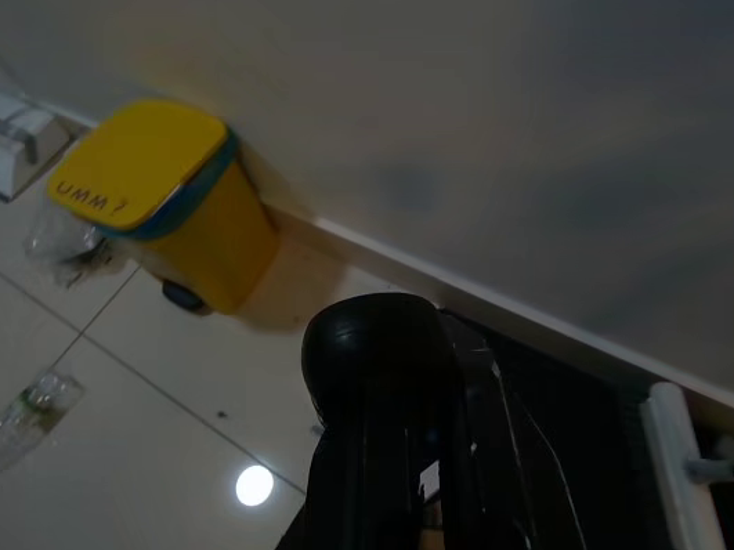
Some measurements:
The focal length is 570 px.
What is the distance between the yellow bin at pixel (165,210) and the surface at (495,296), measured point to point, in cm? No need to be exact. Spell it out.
Forty-three centimetres
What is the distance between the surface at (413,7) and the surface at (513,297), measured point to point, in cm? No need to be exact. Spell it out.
Forty centimetres
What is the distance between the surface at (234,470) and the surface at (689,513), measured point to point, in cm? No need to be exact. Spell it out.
Fifty-seven centimetres
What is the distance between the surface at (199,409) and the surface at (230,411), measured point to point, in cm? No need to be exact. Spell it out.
Five centimetres
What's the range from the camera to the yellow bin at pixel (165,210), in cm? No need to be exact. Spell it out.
Seventy-two centimetres
